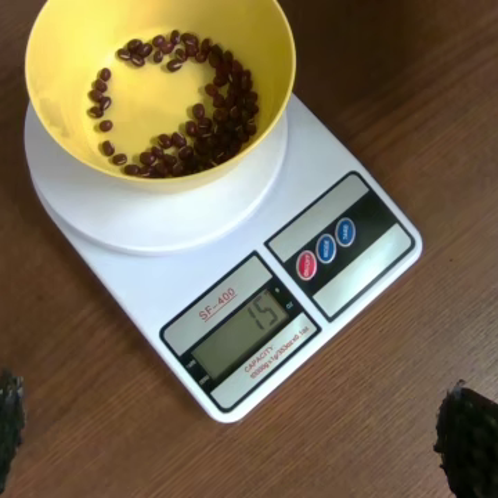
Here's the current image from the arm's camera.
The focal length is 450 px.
Question: Distance from the end of the fingers to the white scale at (x=242, y=263), please. Roughly is fine. Reply in plain English.
Answer: The gap is 15 centimeters.

Question: how should u move the fingers to reach the bowl at (x=82, y=28) (side, height, depth)
Roughly is fine. Reply in plain English.
Answer: Move the gripper 8 centimeters left, 7 centimeters up and 17 centimeters forward.

Question: If the gripper moves 20 centimeters in the direction it points, is it still short of the TARE button at (x=346, y=226), or not?
Answer: No

